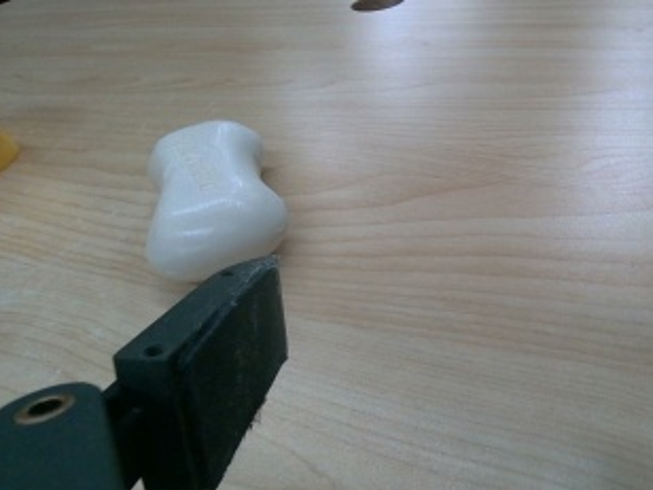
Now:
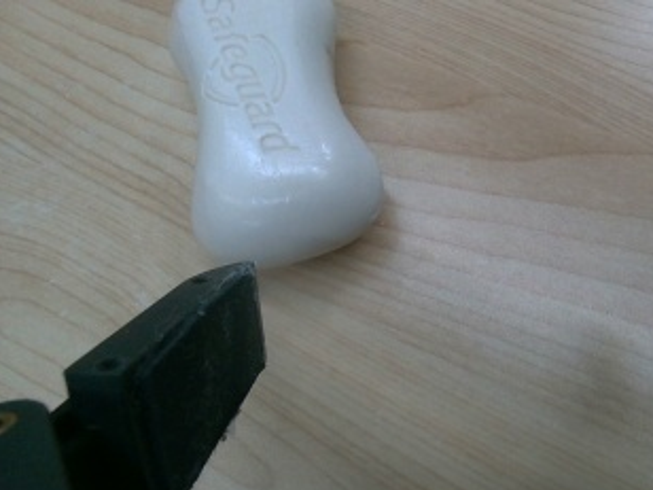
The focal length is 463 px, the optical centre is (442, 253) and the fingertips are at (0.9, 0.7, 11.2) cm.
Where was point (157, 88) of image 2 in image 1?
[137, 211]
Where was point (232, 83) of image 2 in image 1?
[185, 167]
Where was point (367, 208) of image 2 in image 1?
[276, 223]
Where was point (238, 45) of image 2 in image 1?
[192, 151]
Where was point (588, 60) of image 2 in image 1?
[437, 150]
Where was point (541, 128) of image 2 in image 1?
[407, 185]
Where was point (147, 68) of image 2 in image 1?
[131, 203]
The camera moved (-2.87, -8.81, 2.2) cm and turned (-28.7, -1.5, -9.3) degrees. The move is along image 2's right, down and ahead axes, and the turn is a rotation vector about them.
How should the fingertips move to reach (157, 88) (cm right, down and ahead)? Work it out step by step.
Same point in image 1: (137, 211)
Lens distortion: small
Without the rotation = (137, 211) rotated by (28.7, 1.5, 9.3) degrees = (121, -118)
Shift in y = -118 - 88 = -206 px
Pixels from centre = -118 - 253 = -371 px
Depth = (focal length × move down - pixels from centre × move ahead) / shift = (463 × (-8.81) - (-371) × 2.2) / (-206) = (-4079.03 - (-816.2)) / (-206) = -3262.83 / (-206) = 15.8 cm
Right of the camera = (x - centre x) × depth / focal length = (157 - 442) × 15.8 / 463 = -9.7 cm
Down from the camera = (y - centre y) × depth / focal length = (88 - 253) × 15.8 / 463 = -5.6 cm
From the fingertips = (right, down, depth) - fingertips = (-9.7, -5.6, 15.8) - (0.9, 0.7, 11.2) = (-10.6, -6.3, 4.6) cm
Is that point where the fingertips would close? no
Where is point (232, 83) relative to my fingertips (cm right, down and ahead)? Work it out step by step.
Same point in image 1: (185, 167)
Lens distortion: small
Without the rotation = (185, 167) rotated by (28.7, 1.5, 9.3) degrees = (172, -178)
Shift in y = -178 - 83 = -261 px
Pixels from centre = -178 - 253 = -431 px
Depth = (focal length × move down - pixels from centre × move ahead) / shift = (463 × (-8.81) - (-431) × 2.2) / (-261) = (-4079.03 - (-948.2)) / (-261) = -3130.83 / (-261) = 12.0 cm
Right of the camera = (x - centre x) × depth / focal length = (232 - 442) × 12.0 / 463 = -5.4 cm
Down from the camera = (y - centre y) × depth / focal length = (83 - 253) × 12.0 / 463 = -4.4 cm
From the fingertips = (right, down, depth) - fingertips = (-5.4, -4.4, 12.0) - (0.9, 0.7, 11.2) = (-6.3, -5.1, 0.8) cm
Is that point where the fingertips would close? no
